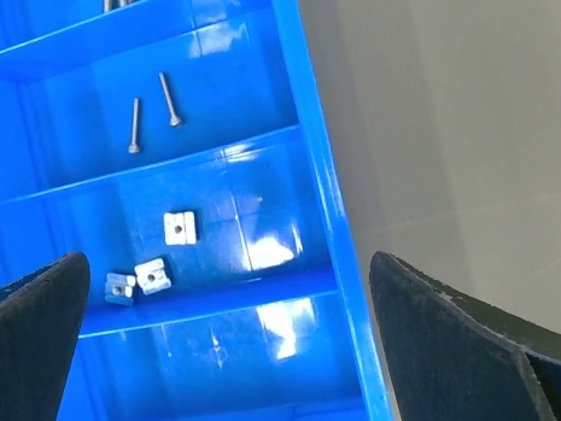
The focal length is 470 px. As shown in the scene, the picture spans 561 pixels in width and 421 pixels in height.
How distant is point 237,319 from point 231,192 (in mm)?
81

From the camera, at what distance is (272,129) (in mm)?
288

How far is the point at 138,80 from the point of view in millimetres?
296

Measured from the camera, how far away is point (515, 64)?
0.271 m

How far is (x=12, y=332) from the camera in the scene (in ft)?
0.307

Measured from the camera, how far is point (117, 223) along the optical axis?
30.7 cm

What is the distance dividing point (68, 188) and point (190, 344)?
0.127m

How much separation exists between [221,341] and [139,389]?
0.068m

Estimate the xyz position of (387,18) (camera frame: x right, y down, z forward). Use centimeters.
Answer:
(6.2, -11.2, 27.7)

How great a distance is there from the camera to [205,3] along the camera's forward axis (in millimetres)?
255

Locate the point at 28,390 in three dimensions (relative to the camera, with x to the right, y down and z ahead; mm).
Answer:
(-56, 40, 101)

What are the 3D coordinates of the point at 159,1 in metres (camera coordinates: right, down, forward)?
(-0.063, -0.110, 0.240)

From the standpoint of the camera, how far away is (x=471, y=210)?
280mm

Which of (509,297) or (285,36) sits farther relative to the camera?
(509,297)

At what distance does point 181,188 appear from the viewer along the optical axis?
0.299 m

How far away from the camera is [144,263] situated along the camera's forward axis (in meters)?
0.304

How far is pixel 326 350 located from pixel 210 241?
9.8 cm

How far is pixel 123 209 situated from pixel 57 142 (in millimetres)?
66

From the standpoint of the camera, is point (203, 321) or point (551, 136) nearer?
point (551, 136)

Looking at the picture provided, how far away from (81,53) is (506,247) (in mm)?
277

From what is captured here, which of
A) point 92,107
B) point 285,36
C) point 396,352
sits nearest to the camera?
point 396,352

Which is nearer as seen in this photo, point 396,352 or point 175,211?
point 396,352

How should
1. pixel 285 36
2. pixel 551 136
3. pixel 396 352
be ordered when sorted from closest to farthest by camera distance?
1. pixel 396 352
2. pixel 285 36
3. pixel 551 136
